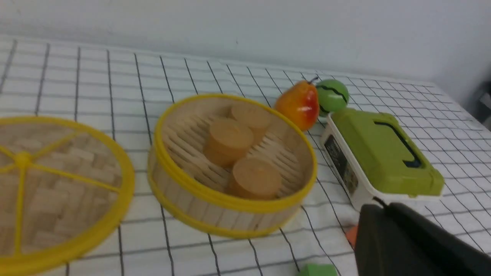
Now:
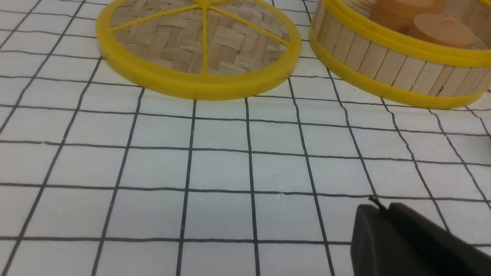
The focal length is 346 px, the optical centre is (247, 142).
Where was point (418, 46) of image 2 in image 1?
[231, 202]
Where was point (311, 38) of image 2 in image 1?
[147, 170]
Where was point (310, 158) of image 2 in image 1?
out of view
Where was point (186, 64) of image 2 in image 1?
out of view
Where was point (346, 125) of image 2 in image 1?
out of view
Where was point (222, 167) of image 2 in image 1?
out of view
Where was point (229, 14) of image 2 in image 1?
[52, 168]
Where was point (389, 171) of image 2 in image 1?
out of view
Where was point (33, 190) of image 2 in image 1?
out of view
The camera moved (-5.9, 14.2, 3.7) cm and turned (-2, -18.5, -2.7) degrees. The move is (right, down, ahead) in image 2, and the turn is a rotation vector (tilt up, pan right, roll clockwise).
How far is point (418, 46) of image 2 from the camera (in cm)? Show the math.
In image 1: (231, 202)
Lens distortion: small
Corrected for the turn = (231, 202) rotated by (2, 18.5, 2.7) degrees = (342, 193)
Shift in y = 193 - 46 = 147 px
Pixels from centre = 193 - 142 = 51 px
Depth = (focal length * move down - pixels from centre * move ahead) / shift = (346 * 14.2 - 51 * 3.7) / 147 = (4913.2 - 188.7) / 147 = 4724.5 / 147 = 32.1 cm
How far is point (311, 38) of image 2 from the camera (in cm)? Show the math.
In image 1: (147, 170)
Lens distortion: small
Corrected for the turn = (147, 170) rotated by (2, 18.5, 2.7) degrees = (261, 155)
Shift in y = 155 - 38 = 117 px
Pixels from centre = 155 - 142 = 13 px
Depth = (focal length * move down - pixels from centre * move ahead) / shift = (346 * 14.2 - 13 * 3.7) / 117 = (4913.2 - 48.1) / 117 = 4865.1 / 117 = 41.6 cm
